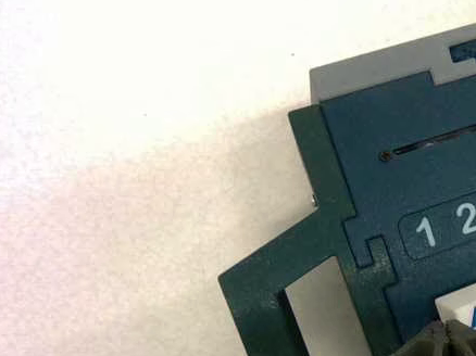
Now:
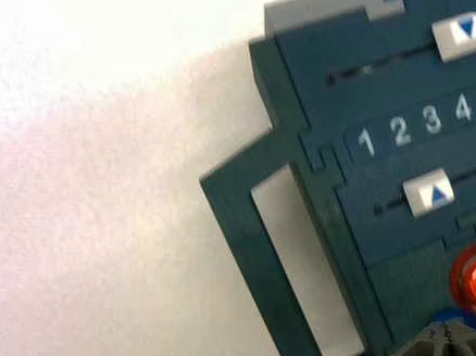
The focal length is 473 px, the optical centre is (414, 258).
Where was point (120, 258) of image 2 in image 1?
[136, 345]
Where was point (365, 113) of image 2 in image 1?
[426, 196]
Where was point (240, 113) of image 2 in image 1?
[282, 184]
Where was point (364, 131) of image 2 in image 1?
[424, 218]
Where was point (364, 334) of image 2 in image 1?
out of view
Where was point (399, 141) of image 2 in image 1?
[466, 231]
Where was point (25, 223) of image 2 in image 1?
[38, 303]
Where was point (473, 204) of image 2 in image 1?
out of view
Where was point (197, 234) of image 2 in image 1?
[224, 320]
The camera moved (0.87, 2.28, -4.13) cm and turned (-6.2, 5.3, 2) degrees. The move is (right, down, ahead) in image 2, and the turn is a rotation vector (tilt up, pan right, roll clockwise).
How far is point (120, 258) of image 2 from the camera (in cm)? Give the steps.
In image 1: (136, 345)
Lens distortion: small
Corrected for the turn = (136, 345) rotated by (6.2, -5.3, -2) degrees = (81, 307)
Parallax in y = 307 − 258 = 49 px
Pixels from centre = 307 − 258 = 49 px
Depth = (focal length × move down − pixels from centre × move ahead) ÷ parallax = (473 × 2.28 − 49 × (-4.13)) ÷ 49 = (1078.44 − (-202.37)) ÷ 49 = 1280.81 ÷ 49 = 26.1 cm
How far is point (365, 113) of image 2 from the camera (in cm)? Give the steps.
In image 1: (426, 196)
Lens distortion: small
Corrected for the turn = (426, 196) rotated by (6.2, -5.3, -2) degrees = (379, 143)
Parallax in y = 143 − 113 = 30 px
Pixels from centre = 143 − 258 = -115 px
Depth = (focal length × move down − pixels from centre × move ahead) ÷ parallax = (473 × 2.28 − (-115) × (-4.13)) ÷ 30 = (1078.44 − 474.95) ÷ 30 = 603.49 ÷ 30 = 20.1 cm
